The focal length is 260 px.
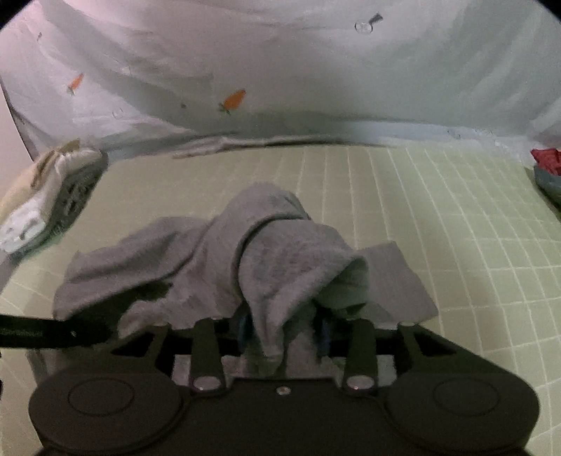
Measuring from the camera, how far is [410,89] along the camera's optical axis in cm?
36.1

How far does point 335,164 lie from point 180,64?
13.51 inches

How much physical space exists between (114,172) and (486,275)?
0.756m

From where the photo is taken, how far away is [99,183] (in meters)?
0.520

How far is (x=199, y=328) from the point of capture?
86 millimetres

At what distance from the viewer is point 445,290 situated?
0.705ft

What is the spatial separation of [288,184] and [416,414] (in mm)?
359

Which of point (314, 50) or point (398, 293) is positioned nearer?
point (398, 293)

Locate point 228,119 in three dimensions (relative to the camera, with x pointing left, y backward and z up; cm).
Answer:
(11.2, -46.1, 24.3)

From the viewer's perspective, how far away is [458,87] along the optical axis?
1.100 ft

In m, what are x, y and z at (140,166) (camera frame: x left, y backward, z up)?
(0.346, -0.534, 0.187)

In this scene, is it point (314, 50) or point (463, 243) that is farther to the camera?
point (314, 50)

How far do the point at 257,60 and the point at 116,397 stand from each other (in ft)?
1.538

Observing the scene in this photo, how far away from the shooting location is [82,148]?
0.500 m

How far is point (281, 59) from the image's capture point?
1.163 feet

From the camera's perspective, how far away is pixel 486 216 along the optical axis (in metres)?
0.278

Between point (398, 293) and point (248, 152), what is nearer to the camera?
point (398, 293)

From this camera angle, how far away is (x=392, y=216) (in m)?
0.301

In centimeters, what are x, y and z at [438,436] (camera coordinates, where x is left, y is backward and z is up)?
(-3.0, -3.4, -3.7)

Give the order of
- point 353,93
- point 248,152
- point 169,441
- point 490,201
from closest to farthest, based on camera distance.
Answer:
point 169,441, point 490,201, point 353,93, point 248,152

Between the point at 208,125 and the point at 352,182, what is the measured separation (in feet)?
1.049

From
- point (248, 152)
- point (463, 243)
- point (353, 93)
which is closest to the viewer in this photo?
point (463, 243)

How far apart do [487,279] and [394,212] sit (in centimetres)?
14.2
